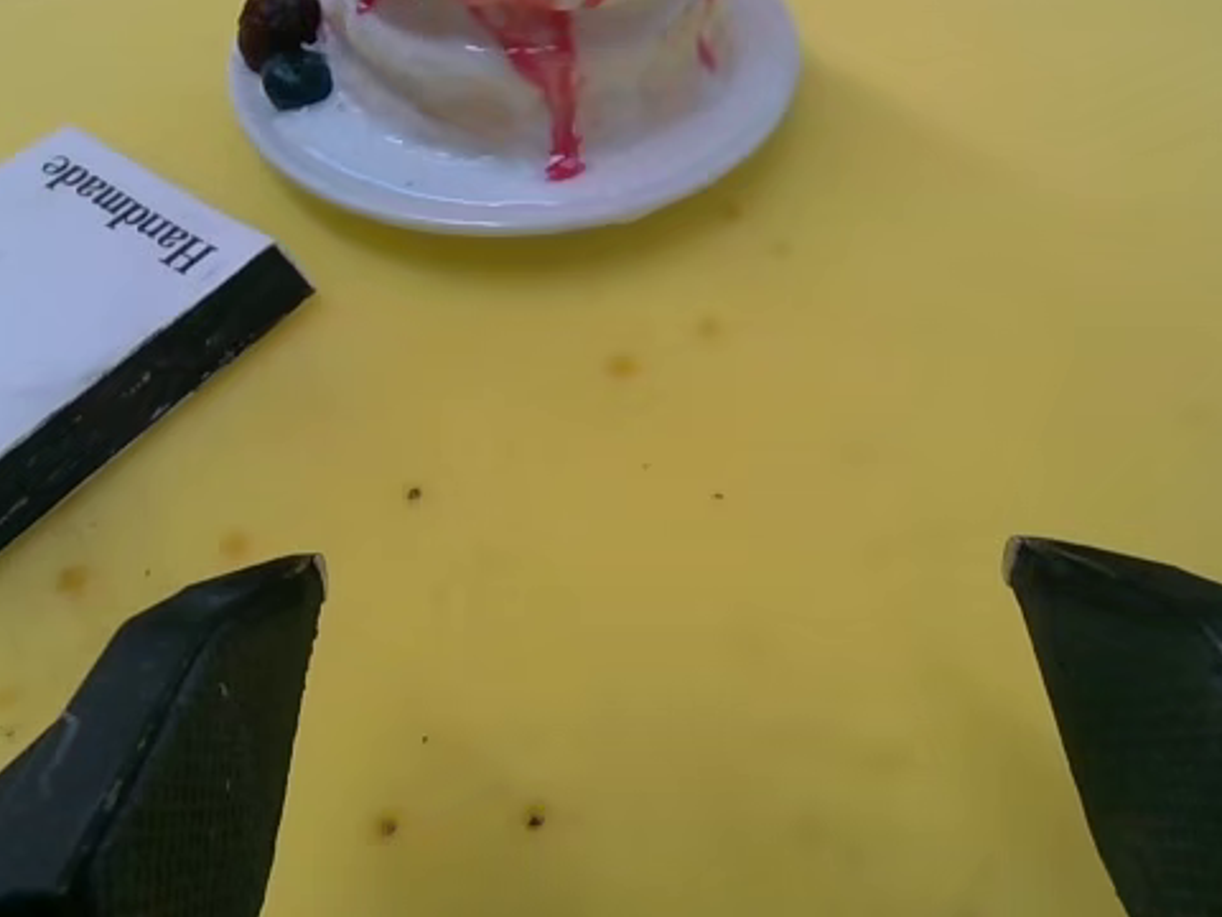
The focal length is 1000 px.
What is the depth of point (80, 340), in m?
0.165
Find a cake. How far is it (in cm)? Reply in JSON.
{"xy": [515, 8], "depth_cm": 16.5}
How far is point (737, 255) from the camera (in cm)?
18.3
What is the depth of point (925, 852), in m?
0.118
